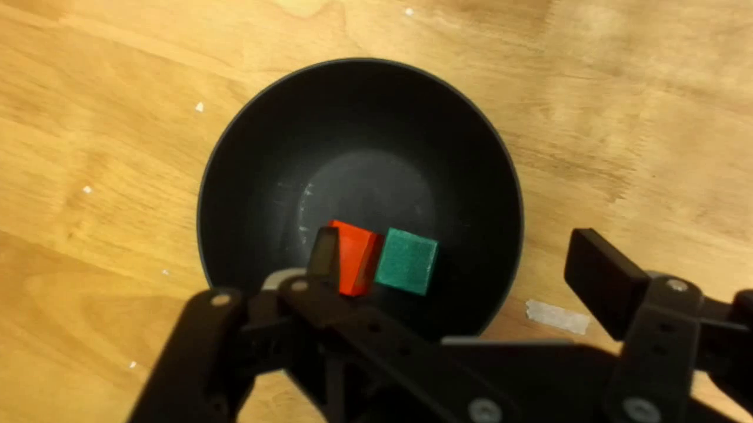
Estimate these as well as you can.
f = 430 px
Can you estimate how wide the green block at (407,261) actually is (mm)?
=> 33 millimetres
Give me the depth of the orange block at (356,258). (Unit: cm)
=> 25.2 centimetres
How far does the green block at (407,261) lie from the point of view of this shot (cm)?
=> 26.1 centimetres
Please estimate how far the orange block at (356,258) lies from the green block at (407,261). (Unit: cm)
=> 3.2 centimetres
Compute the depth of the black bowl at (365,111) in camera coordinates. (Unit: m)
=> 0.265 metres
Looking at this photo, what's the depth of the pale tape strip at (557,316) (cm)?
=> 27.3 centimetres
